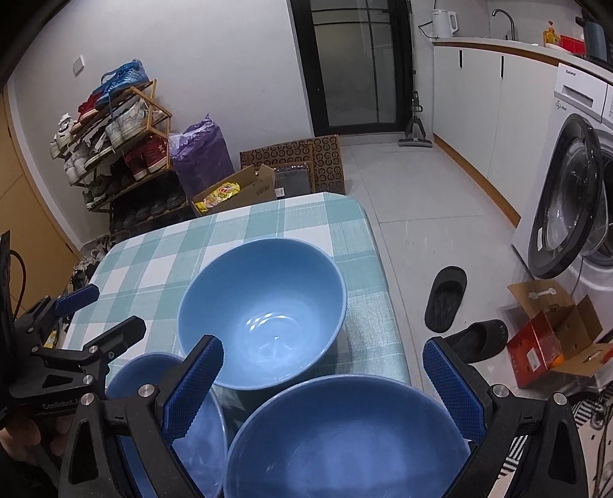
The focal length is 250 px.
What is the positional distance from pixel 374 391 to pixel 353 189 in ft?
4.142

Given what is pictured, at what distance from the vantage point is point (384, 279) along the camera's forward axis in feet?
1.045

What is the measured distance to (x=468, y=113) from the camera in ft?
3.465

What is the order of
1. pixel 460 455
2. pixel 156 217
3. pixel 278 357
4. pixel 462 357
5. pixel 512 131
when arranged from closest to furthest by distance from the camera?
pixel 460 455 → pixel 278 357 → pixel 462 357 → pixel 512 131 → pixel 156 217

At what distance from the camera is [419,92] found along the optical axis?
140.0 centimetres

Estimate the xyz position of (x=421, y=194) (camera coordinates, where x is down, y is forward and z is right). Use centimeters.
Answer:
(-29.8, 119.2, 60.3)

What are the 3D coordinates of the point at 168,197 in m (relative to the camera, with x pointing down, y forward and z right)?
(-0.268, 1.075, -0.686)

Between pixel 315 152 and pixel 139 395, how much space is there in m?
1.179

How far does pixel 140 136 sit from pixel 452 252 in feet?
4.685

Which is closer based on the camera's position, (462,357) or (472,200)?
(462,357)

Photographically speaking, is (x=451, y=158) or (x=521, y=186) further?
(x=451, y=158)

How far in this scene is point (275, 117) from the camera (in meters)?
1.048

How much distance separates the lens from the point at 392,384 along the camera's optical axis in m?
0.145

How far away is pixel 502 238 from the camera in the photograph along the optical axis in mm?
876

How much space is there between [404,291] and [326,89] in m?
1.472

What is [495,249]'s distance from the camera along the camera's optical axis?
84.3 cm

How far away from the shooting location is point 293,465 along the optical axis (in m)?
0.153
